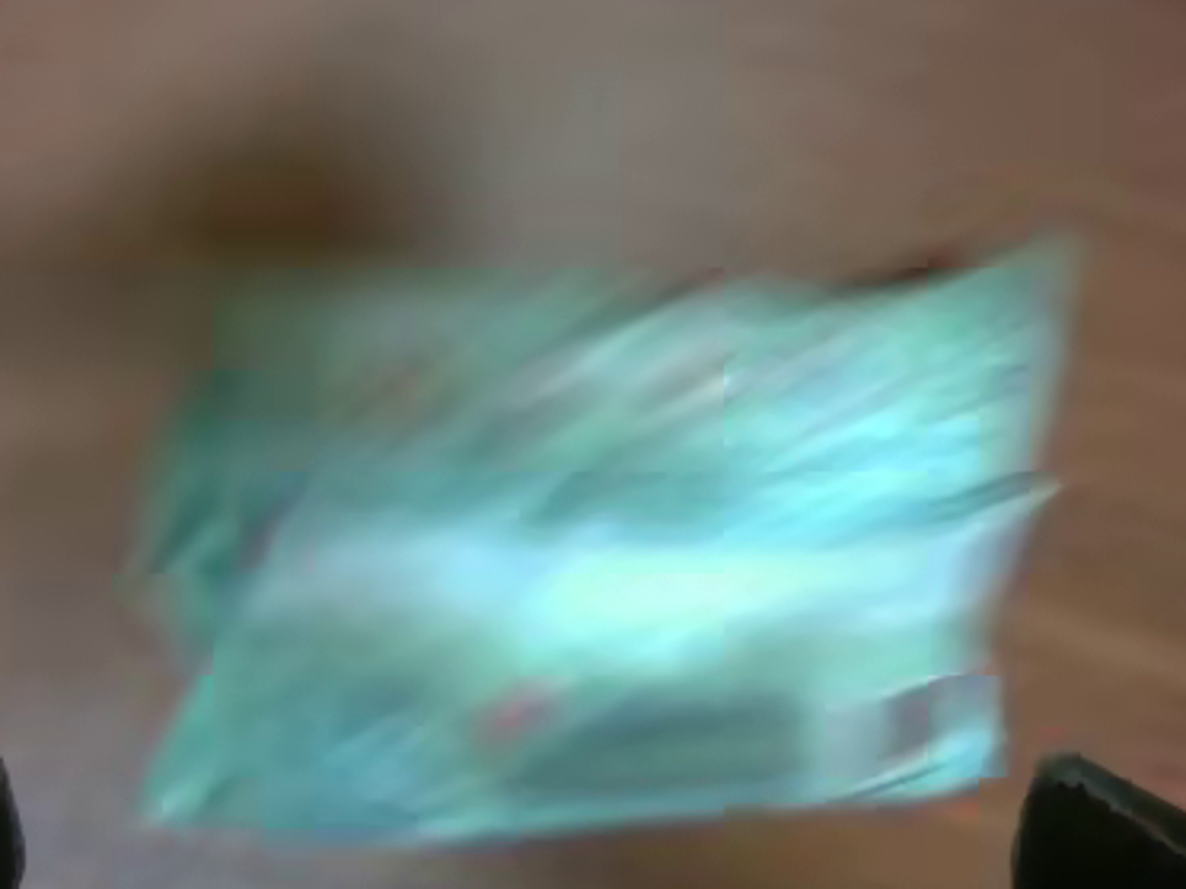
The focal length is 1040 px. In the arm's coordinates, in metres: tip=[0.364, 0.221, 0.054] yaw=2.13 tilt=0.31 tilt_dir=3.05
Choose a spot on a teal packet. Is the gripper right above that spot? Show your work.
Teal packet: pixel (588, 530)
Where the gripper would land: (430, 590)
Gap right in the picture ≈ 0.024 m
Gap up in the picture ≈ 0.008 m
Picture right, in the arm's axes = (cos(yaw), sin(yaw)) = (cos(2.13), sin(2.13)) = (-0.531, 0.848)
Picture up, in the arm's axes = (-sin(yaw), cos(yaw)) = (-0.848, -0.531)
Move = gap right · picture right + gap up · picture up = 0.024 · (-0.531, 0.848) + 0.008 · (-0.848, -0.531) = (-0.020, 0.016) m
New position = tip + move = (0.364, 0.221) + (-0.020, 0.016) = (0.344, 0.237) m
Length of the move = √((-0.020)² + 0.016²) = 0.026 m
Lined up (within 0.02 m)? 0.026 ≥ 0.02, so no
